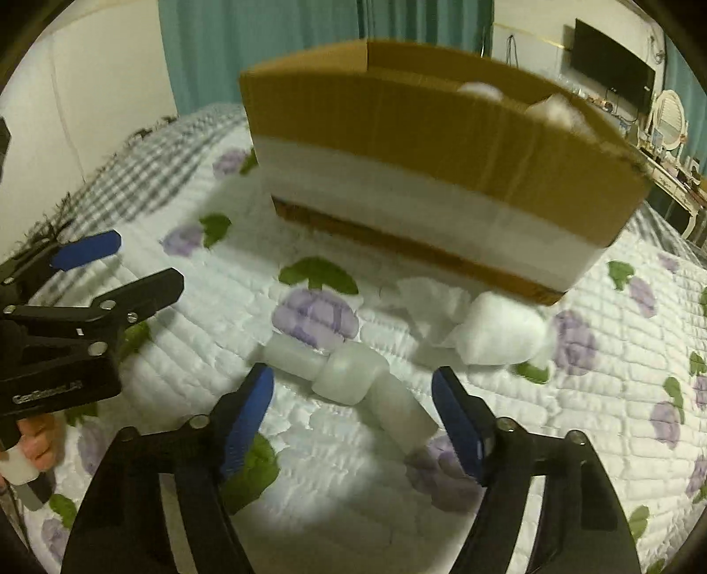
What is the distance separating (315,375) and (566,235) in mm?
139

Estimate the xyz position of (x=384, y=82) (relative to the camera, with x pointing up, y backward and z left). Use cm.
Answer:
(8.4, -8.2, -1.3)

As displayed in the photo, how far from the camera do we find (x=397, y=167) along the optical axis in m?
0.11

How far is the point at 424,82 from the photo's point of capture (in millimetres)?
76

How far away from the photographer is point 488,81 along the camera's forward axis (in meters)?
0.17

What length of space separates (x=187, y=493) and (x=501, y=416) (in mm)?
143

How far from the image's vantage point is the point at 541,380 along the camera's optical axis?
12.6 centimetres

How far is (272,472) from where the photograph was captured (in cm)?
9.6

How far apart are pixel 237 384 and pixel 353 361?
0.06 m

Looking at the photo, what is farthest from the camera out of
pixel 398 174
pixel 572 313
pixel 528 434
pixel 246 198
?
pixel 246 198

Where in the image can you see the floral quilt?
(619, 398)

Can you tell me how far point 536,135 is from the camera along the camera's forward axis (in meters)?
0.07

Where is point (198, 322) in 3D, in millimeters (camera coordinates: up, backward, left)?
(-16, -152, 96)

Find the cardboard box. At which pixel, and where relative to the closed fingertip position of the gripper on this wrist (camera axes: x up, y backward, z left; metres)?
[398, 133], offset (0.105, 0.030, -0.018)

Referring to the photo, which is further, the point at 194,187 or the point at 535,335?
the point at 194,187

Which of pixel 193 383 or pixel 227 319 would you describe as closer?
pixel 193 383

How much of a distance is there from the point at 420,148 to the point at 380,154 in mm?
20

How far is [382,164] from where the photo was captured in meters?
0.12

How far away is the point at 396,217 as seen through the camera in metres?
0.14
